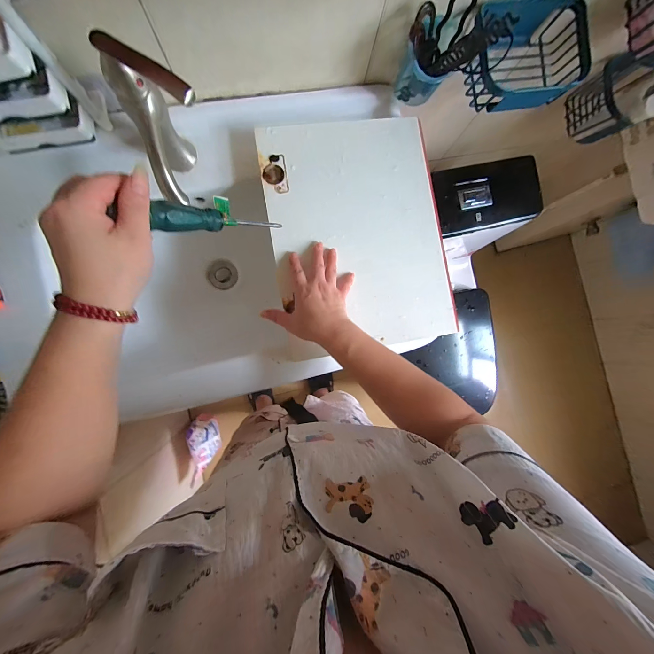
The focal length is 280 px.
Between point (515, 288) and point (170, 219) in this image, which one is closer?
point (170, 219)

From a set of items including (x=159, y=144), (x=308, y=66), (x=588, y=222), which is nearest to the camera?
(x=159, y=144)

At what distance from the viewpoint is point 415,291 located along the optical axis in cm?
46.5

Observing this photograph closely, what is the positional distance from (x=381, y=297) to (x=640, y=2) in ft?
1.980

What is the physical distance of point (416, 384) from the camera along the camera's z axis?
0.325 metres

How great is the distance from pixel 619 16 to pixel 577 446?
187.8 cm

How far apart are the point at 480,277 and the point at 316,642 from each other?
5.916ft

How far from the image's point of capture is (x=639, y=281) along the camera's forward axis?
1.050 metres

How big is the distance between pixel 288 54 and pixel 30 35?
0.303 metres

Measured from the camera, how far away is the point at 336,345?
0.362 metres

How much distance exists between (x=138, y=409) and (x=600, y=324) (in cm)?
184.4

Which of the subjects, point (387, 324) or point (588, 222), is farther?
point (588, 222)

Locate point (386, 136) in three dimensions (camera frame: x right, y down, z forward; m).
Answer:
(0.102, -0.324, 0.471)

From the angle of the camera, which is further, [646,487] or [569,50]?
[646,487]

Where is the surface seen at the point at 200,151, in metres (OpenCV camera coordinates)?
(-0.212, -0.294, 0.465)

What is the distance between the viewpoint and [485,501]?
0.200 metres

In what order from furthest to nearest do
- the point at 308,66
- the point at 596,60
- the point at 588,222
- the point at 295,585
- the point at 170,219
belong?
the point at 588,222 → the point at 596,60 → the point at 308,66 → the point at 170,219 → the point at 295,585

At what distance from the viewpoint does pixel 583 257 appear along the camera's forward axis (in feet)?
4.364

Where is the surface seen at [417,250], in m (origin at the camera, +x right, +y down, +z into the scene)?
(0.151, -0.129, 0.462)

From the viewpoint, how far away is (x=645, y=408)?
4.180 ft

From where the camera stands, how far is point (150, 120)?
337 mm

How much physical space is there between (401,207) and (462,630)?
0.483m

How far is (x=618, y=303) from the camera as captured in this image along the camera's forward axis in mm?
1177
